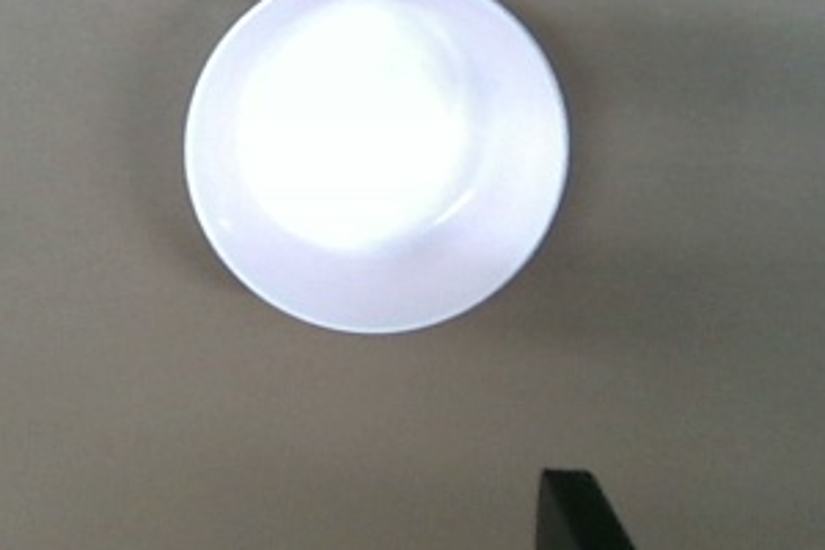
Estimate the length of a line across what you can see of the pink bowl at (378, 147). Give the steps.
Actual size ≈ 12.5 cm
Opposite edges: (182, 149), (570, 149)
Size in the image = 570 − 182 = 388 px
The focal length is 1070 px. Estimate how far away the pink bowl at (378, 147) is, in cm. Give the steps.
Distance from the camera = focal length × actual size ÷ size in the image = 1070 × 12.5 ÷ 388 = 34.5 cm
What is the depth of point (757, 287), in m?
0.39
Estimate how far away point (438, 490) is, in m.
0.41
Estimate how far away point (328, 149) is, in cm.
37.9
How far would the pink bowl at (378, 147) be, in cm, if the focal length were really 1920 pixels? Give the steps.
Distance from the camera = focal length × actual size ÷ size in the image = 1920 × 12.5 ÷ 388 = 61.9 cm
